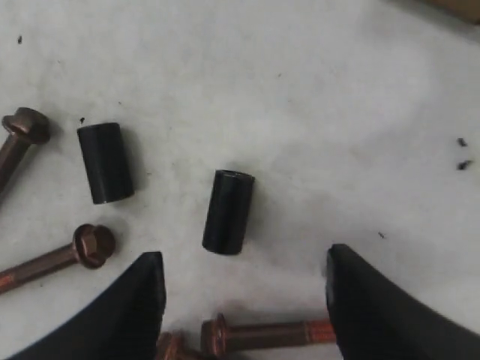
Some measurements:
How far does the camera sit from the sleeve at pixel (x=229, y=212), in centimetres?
~15.0 centimetres
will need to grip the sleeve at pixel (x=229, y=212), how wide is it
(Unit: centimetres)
~1.7 centimetres
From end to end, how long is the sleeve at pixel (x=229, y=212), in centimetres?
~3.5 centimetres
